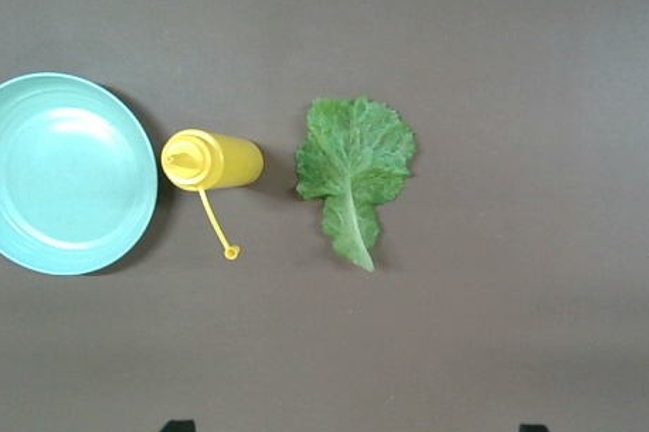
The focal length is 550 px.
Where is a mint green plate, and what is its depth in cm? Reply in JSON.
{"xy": [53, 156], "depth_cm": 55.3}
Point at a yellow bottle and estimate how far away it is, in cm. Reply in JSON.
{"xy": [201, 160], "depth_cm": 41.0}
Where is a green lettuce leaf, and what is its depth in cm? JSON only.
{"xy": [356, 153], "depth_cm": 54.1}
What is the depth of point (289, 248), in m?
0.572
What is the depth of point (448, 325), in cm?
58.4
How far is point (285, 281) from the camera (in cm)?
57.7
